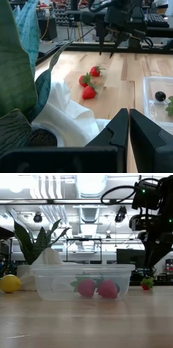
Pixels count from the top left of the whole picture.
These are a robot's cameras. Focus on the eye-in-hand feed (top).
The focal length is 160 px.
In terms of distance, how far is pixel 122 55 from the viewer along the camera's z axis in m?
0.692

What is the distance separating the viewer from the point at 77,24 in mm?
1182

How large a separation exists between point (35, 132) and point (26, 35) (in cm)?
11.9

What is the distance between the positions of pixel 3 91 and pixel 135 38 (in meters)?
0.425

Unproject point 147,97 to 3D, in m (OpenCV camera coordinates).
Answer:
(0.131, 0.023, 0.320)

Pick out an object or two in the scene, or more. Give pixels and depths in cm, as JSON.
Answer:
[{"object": "small dark berry", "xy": [160, 96], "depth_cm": 36.0}]

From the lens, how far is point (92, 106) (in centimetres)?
38.4

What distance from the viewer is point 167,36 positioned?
0.932 meters

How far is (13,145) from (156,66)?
1.765 ft

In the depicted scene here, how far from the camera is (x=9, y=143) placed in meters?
0.149

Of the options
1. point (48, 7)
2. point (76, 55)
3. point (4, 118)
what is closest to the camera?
point (4, 118)

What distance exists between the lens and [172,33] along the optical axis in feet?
3.003

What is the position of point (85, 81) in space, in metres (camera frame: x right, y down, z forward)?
(-0.001, -0.013, 0.450)

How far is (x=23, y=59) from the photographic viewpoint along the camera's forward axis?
4.08 inches

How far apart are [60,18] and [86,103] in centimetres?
479.3

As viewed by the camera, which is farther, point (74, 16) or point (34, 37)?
point (74, 16)

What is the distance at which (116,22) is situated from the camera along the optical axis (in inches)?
14.74

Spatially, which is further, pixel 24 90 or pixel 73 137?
pixel 73 137
